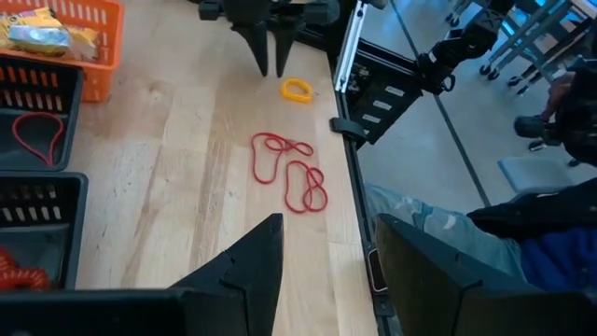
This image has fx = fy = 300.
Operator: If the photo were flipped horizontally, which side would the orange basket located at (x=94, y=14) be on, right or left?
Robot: right
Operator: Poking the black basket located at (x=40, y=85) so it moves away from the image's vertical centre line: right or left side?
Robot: right
